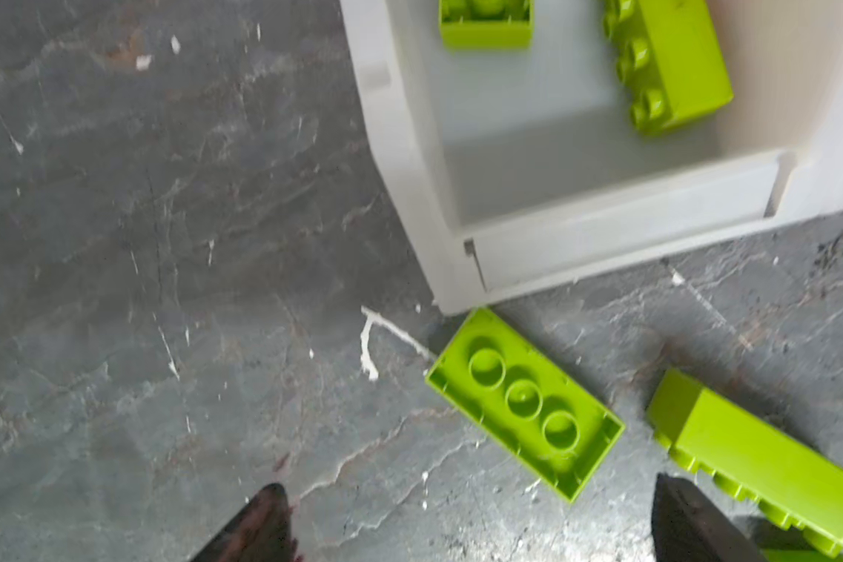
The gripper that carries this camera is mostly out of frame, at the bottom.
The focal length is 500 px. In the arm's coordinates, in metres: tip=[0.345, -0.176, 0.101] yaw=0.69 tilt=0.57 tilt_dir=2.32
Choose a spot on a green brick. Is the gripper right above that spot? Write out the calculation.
Green brick: pixel (762, 466)
Going straight down, the gripper lands at: (482, 416)
Gap right in the picture: about 0.085 m
Gap up in the picture: about -0.009 m
Picture right, in the arm's axes = (cos(yaw), sin(yaw)) = (cos(0.69), sin(0.69)) = (0.771, 0.637)
Picture up, in the arm's axes = (-sin(yaw), cos(yaw)) = (-0.637, 0.771)
Move = gap right * picture right + gap up * picture up = 0.085 * (0.771, 0.637) + (-0.009) * (-0.637, 0.771) = (0.071, 0.047) m
New position = tip + move = (0.345, -0.176) + (0.071, 0.047) = (0.416, -0.129) m
Length of the move = sqrt(0.071^2 + 0.047^2) = 0.085 m
Lined up (within 0.02 m)? 0.085 >= 0.02, so no
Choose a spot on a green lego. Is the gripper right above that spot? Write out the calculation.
Green lego: pixel (505, 385)
Going straight down, the gripper lands at: (482, 416)
Gap right in the picture: about 0.008 m
Gap up in the picture: about 0.010 m
Picture right, in the arm's axes = (cos(yaw), sin(yaw)) = (cos(0.69), sin(0.69)) = (0.771, 0.637)
Picture up, in the arm's axes = (-sin(yaw), cos(yaw)) = (-0.637, 0.771)
Move = gap right * picture right + gap up * picture up = 0.008 * (0.771, 0.637) + 0.010 * (-0.637, 0.771) = (0.000, 0.013) m
New position = tip + move = (0.345, -0.176) + (0.000, 0.013) = (0.345, -0.163) m
Length of the move = sqrt(0.000^2 + 0.013^2) = 0.013 m
Lined up (within 0.02 m)? 0.013 < 0.02, so yes
